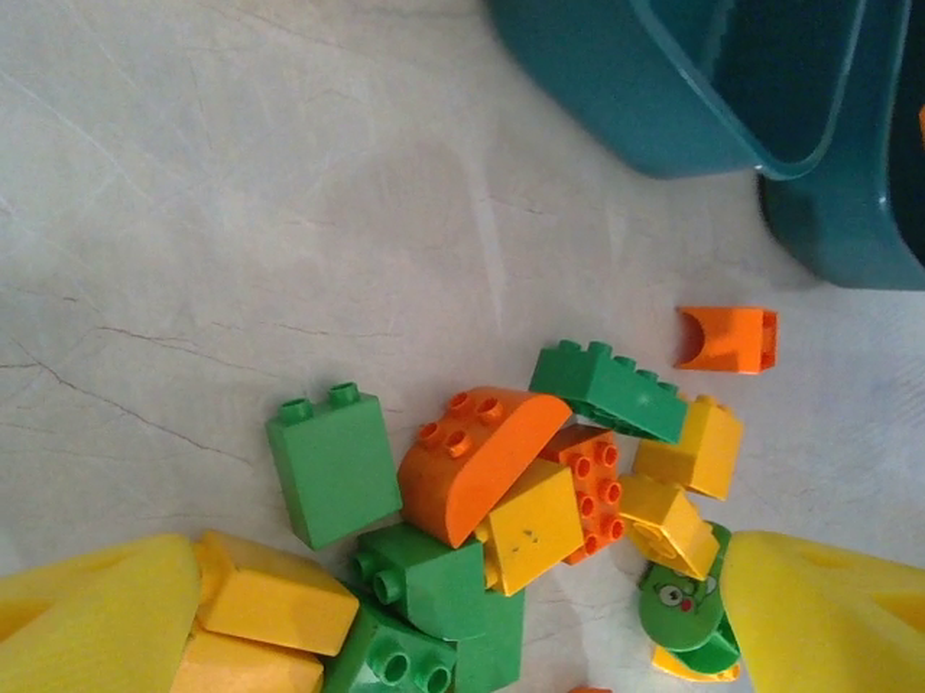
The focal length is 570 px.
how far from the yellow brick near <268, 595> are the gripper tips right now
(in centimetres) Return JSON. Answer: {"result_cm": 7.2}
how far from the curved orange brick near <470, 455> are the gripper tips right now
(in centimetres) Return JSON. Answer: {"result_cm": 8.4}
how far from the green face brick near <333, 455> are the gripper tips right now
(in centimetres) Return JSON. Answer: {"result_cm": 8.2}
